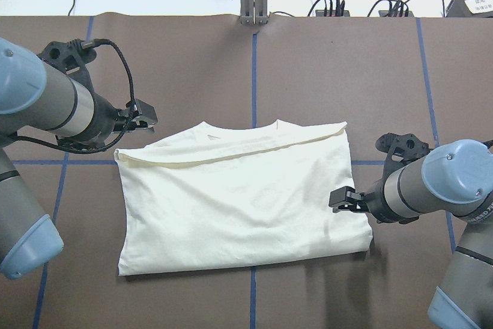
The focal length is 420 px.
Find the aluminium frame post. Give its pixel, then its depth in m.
(253, 10), 0.991 m
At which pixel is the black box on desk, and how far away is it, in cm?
(457, 7), 112.3 cm
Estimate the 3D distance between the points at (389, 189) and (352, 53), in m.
0.516
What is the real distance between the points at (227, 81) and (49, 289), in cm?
58.2
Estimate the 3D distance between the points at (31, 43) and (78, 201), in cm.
44.6
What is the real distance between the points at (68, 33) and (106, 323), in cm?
71.1
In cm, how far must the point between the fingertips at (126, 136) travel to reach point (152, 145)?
17.0
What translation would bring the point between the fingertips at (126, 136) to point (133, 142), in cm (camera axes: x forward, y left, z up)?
18.0, 4.4, 2.0
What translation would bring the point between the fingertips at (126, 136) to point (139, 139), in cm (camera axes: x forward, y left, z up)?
18.7, 3.4, 2.9
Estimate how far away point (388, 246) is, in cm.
83.3
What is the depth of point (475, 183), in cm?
49.3
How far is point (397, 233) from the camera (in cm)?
84.9
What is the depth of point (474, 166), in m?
0.497
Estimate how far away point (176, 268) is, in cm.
80.4
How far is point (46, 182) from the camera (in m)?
0.879
